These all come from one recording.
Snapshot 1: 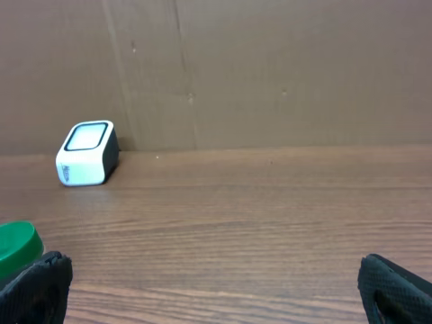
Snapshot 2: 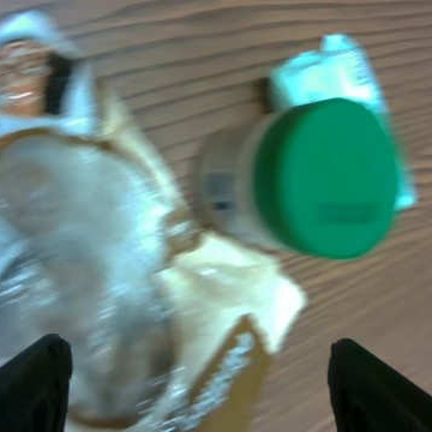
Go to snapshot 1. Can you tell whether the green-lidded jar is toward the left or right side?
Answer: left
